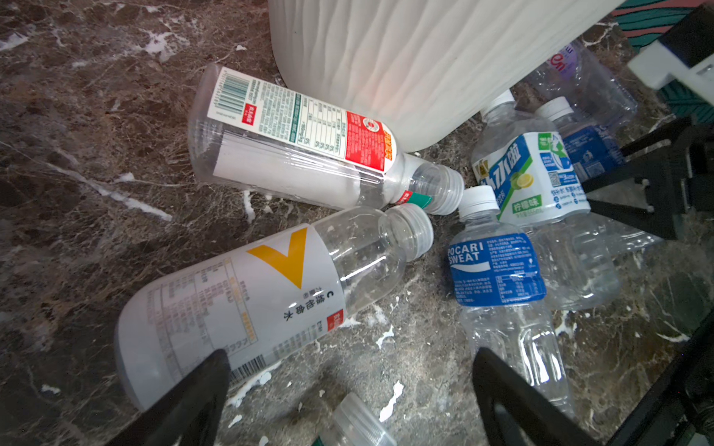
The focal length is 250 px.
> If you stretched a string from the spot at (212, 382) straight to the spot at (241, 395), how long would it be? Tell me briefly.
About 11.4 cm apart.
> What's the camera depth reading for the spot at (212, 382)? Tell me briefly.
The spot at (212, 382) sits about 8.2 cm away.
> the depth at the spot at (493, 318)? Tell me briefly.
Roughly 19.0 cm from the viewpoint.
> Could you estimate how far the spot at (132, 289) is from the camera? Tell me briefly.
I'd estimate 16.6 cm.
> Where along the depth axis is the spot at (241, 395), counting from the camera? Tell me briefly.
It's roughly 17.3 cm from the lens.
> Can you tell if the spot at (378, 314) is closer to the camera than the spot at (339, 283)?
no
